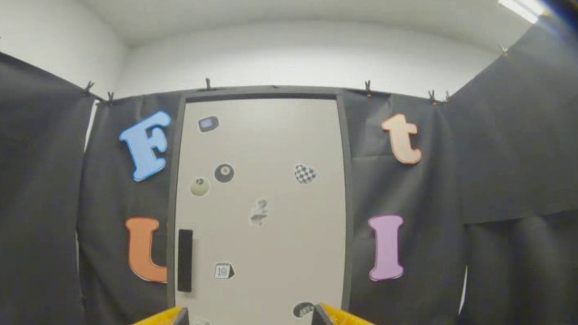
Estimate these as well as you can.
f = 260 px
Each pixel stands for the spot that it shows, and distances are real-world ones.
[INFO] Euclidean the point at column 421, row 249–the point at column 360, row 309: 28.6 centimetres
[INFO] Euclidean the point at column 394, row 180–the point at column 441, row 278: 40.8 centimetres
[INFO] Euclidean the point at column 127, row 311–the point at column 377, row 310: 80.6 centimetres
[INFO] depth reading for the point at column 360, row 309: 64.3 centimetres
[INFO] depth to the point at column 426, row 225: 73.7 centimetres
[INFO] depth at the point at column 421, row 249: 71.1 centimetres
[INFO] farther one between the point at column 127, row 311 and the point at column 441, row 278: the point at column 441, row 278
